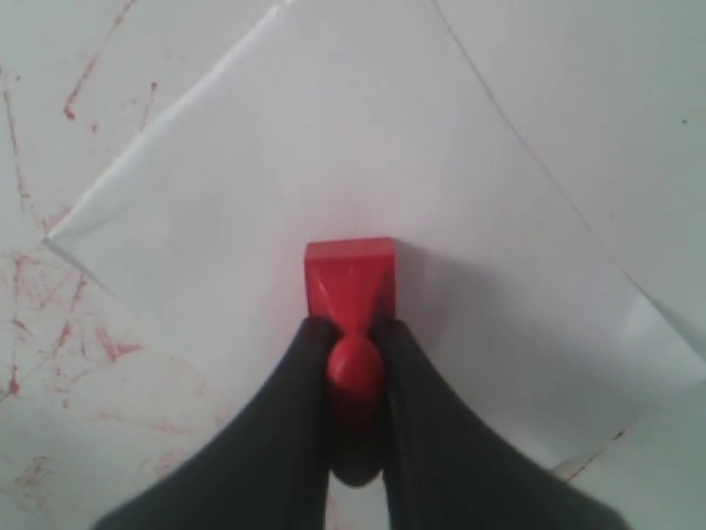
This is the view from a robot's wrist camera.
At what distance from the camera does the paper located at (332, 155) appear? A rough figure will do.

The depth is 5 inches.

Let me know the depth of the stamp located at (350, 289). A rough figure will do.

Estimated at 4 inches.

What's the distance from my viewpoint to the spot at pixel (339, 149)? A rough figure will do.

Roughly 5 inches.

